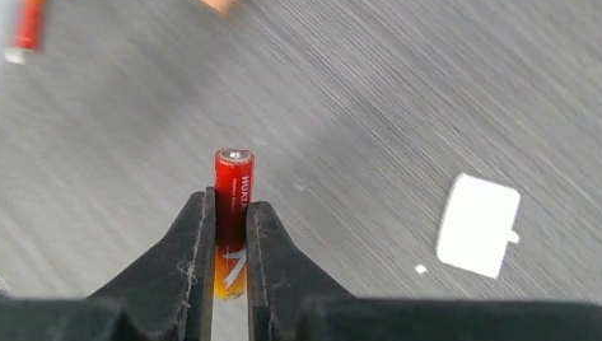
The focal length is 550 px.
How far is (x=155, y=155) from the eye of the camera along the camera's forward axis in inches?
12.67

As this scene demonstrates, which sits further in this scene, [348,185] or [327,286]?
[348,185]

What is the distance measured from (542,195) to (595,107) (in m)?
0.057

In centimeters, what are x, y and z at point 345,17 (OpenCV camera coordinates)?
(2.5, -9.1, 32.6)

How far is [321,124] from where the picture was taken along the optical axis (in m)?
0.321

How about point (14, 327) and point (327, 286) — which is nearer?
point (14, 327)

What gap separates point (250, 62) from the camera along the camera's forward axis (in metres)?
0.325

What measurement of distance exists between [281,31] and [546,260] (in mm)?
195

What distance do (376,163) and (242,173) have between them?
0.613 feet

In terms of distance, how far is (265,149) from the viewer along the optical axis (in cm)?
32.1

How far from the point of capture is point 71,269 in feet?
1.043

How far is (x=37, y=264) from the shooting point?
319mm

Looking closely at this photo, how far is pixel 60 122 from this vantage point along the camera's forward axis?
32.4cm

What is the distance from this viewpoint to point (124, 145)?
0.323m

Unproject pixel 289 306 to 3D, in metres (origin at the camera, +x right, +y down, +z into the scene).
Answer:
(-0.002, 0.019, 0.078)

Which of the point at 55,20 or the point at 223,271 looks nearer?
the point at 223,271

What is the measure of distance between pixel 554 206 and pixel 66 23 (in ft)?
1.002

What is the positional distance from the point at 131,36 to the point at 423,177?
0.632 ft

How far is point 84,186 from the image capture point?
32.1 cm

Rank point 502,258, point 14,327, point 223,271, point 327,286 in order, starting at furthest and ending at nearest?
point 502,258
point 223,271
point 327,286
point 14,327

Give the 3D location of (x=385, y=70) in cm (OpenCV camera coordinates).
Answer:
(4.7, -5.8, 32.3)

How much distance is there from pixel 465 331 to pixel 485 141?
0.300 metres

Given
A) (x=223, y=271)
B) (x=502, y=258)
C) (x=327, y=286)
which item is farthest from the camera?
(x=502, y=258)
